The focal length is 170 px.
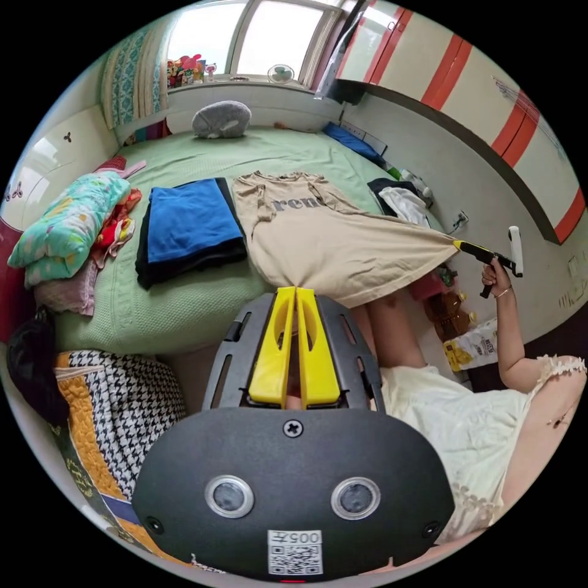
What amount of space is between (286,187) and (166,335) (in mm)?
700

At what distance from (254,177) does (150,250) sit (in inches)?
21.00

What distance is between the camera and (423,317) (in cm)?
120.6

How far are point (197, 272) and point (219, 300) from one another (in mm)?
102

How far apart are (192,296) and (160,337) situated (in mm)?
141

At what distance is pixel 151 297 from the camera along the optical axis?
36.1 cm

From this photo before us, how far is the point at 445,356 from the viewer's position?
109.6cm

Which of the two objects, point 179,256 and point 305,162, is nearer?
point 179,256

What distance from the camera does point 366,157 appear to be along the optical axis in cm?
117.5

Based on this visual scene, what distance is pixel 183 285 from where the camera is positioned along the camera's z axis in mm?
399

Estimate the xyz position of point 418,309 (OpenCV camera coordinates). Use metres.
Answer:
(1.007, 0.101, 1.225)

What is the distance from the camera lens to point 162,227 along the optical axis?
354 mm

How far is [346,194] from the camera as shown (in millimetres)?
720

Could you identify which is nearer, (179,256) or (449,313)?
(179,256)

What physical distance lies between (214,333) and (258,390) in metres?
0.433

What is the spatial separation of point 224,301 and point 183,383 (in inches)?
24.33

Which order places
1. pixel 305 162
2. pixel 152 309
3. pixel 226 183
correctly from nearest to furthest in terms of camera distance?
pixel 152 309 → pixel 226 183 → pixel 305 162

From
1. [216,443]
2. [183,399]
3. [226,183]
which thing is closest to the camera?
[216,443]

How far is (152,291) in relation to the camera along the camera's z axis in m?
0.367

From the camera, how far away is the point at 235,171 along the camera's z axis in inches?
24.95

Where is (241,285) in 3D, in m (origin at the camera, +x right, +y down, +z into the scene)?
(-0.152, -0.032, 0.454)

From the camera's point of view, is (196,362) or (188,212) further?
(196,362)

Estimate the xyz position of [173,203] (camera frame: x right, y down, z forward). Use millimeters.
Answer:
(-379, -290, 400)
